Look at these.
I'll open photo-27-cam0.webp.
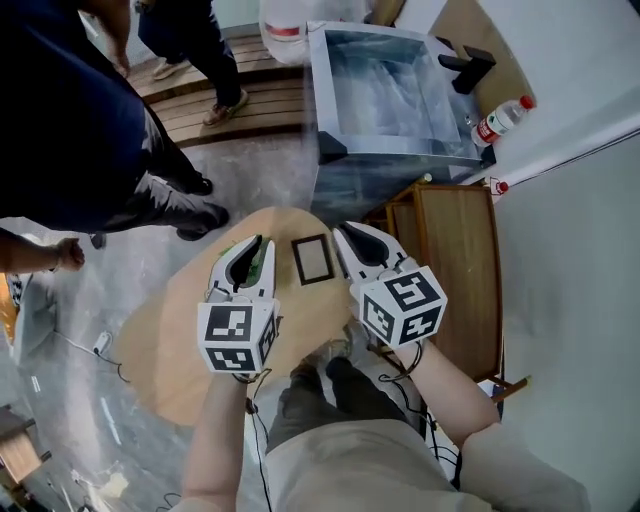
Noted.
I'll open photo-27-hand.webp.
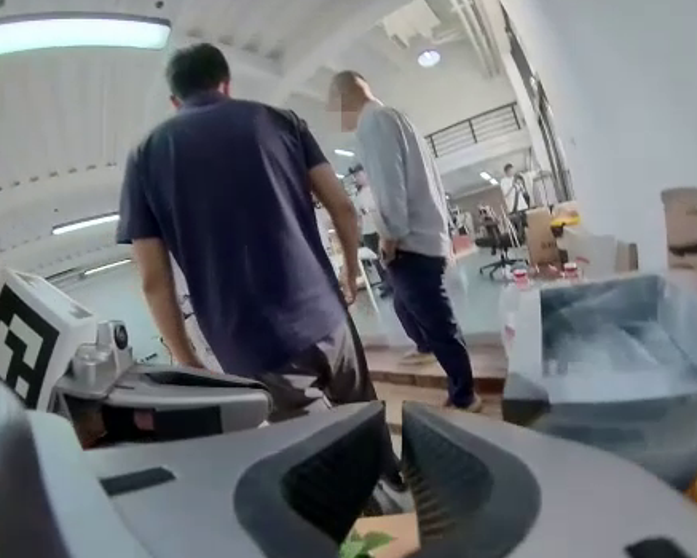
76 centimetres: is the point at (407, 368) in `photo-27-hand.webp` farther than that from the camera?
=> Yes
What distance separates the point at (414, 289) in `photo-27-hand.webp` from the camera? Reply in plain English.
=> The distance from the camera to the point at (414, 289) in `photo-27-hand.webp` is 95.8 centimetres.
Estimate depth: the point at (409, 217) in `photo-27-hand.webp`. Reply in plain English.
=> The point at (409, 217) in `photo-27-hand.webp` appears at a camera distance of 87.6 centimetres.
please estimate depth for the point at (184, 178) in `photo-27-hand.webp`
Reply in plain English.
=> Relative to the camera, the point at (184, 178) in `photo-27-hand.webp` sits at a depth of 48.6 centimetres.
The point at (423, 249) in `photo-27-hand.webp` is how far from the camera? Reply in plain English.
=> The camera is separated from the point at (423, 249) in `photo-27-hand.webp` by 90.5 centimetres.
